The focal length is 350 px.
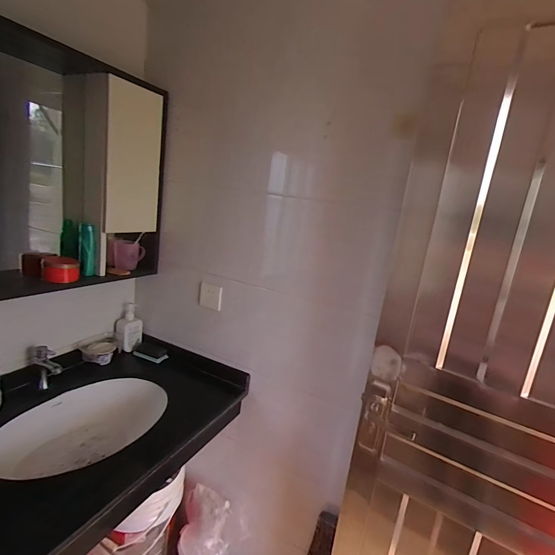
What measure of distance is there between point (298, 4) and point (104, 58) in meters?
0.602

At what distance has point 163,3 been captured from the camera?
124.4 cm

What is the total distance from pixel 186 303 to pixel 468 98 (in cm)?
122.3

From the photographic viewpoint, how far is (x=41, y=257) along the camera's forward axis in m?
1.007

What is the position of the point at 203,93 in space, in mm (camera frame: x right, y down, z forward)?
(-274, -684, 1285)

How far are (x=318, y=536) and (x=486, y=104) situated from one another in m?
1.288

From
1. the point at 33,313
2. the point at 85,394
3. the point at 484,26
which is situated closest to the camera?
the point at 484,26

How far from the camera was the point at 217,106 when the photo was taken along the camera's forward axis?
1327 mm

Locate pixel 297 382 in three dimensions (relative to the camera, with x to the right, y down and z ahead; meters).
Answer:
(0.083, 0.423, 1.399)

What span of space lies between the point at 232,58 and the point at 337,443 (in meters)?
1.456

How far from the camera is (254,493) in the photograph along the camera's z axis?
134.8 centimetres

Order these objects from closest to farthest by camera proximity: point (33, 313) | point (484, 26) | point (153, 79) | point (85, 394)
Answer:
point (484, 26)
point (33, 313)
point (85, 394)
point (153, 79)

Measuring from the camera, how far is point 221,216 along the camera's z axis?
1.527 m

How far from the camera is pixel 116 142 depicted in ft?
3.462

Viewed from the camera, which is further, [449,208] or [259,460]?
[259,460]

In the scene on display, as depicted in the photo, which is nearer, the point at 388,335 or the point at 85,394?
the point at 388,335

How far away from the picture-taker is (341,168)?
1.357 m

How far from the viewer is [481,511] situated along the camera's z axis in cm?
127.2

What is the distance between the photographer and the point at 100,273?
111.0 cm

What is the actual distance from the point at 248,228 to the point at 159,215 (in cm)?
45.6

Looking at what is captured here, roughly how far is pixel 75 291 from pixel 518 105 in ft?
3.892

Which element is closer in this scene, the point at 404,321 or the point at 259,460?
the point at 404,321

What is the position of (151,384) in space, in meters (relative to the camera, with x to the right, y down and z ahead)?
(-0.399, 0.339, 1.096)
